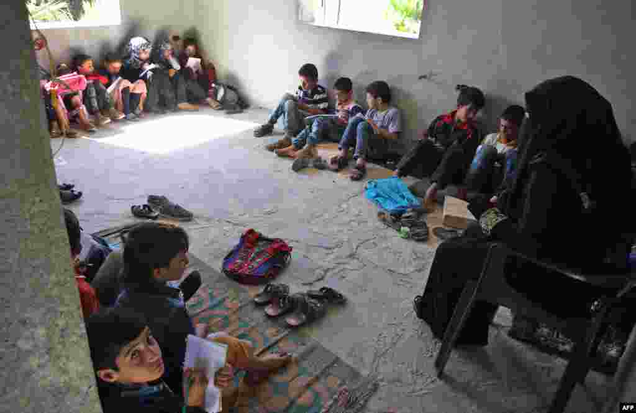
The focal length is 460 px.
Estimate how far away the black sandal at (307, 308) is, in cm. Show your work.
Edge pixels: (286, 324), (323, 303)
Real span ≈ 24.0 cm
Span in pixels = √((323 - 286)² + (324 - 303)²) = 43 px
Distance = focal length · real span / span in pixels = 460 · 24.0 / 43 = 256.7 cm
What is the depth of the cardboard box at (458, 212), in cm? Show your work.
Edge pixels: (458, 198), (458, 228)
Real span ≈ 24.8 cm
Span in pixels = 228 - 198 = 30 px
Distance = focal length · real span / span in pixels = 460 · 24.8 / 30 = 380.3 cm
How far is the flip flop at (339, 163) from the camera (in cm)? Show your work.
Edge pixels: (328, 163), (347, 163)
Real span ≈ 20.3 cm
Span in pixels = 347 - 328 = 19 px
Distance = focal length · real span / span in pixels = 460 · 20.3 / 19 = 491.5 cm
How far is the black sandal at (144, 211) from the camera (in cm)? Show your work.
Edge pixels: (130, 211), (158, 213)
Real span ≈ 22.0 cm
Span in pixels = √((158 - 130)² + (213 - 211)²) = 28 px
Distance = focal length · real span / span in pixels = 460 · 22.0 / 28 = 361.4 cm
